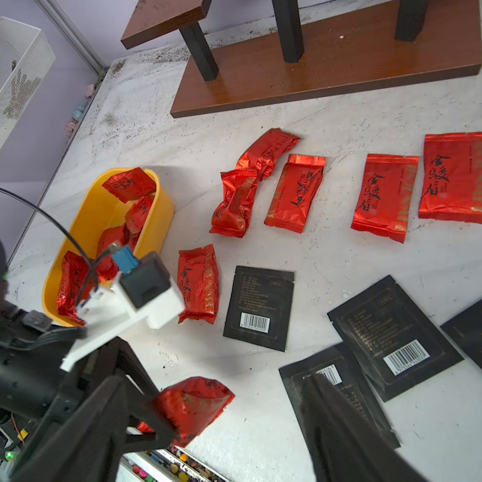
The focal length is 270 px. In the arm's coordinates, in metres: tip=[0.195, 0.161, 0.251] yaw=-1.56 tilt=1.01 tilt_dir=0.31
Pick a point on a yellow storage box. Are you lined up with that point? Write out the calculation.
Yellow storage box: at (162, 209)
Spot straight below the gripper: (306, 388)
Error right in the image ≈ -0.175 m
Error up in the image ≈ 0.225 m
Image right, in the arm's axes = (cos(yaw), sin(yaw)) = (cos(-1.56), sin(-1.56)) = (0.011, -1.000)
Image up, in the arm's axes = (-sin(yaw), cos(yaw)) = (1.000, 0.011)
Move = error right * image right + error up * image up = -0.175 * (0.011, -1.000) + 0.225 * (1.000, 0.011) = (0.223, 0.177) m
Target = tip + move = (0.195, 0.161) + (0.223, 0.177) = (0.418, 0.338) m
Length of the move = sqrt(0.223^2 + 0.177^2) = 0.285 m
Lined up (within 0.02 m)? 0.285 >= 0.02, so no
